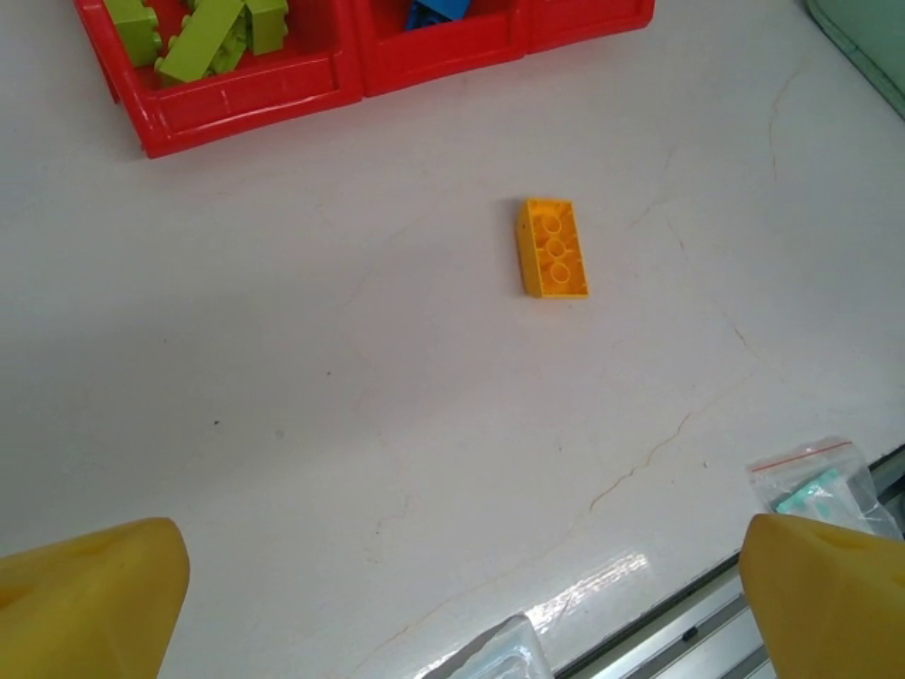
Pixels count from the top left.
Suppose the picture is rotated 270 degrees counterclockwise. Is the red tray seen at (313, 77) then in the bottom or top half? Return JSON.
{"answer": "top"}
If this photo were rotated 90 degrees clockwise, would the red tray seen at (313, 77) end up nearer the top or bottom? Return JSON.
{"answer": "top"}
